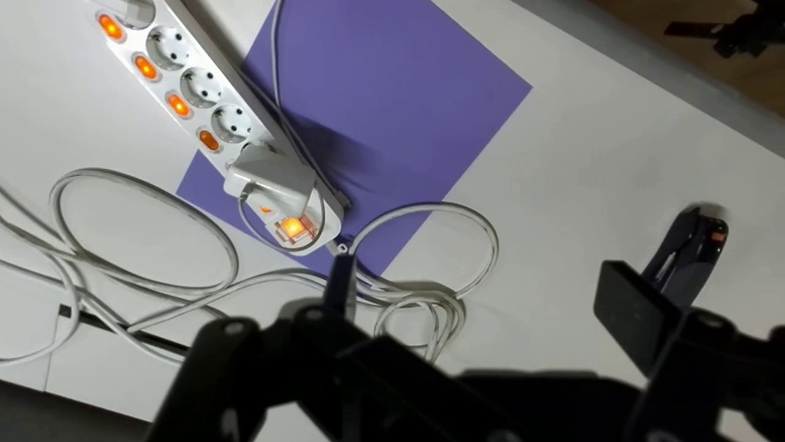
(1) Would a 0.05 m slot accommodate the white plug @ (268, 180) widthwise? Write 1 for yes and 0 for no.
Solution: 0
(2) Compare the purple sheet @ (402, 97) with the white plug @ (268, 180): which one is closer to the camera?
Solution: the white plug
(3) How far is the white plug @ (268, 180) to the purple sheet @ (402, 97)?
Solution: 171 mm
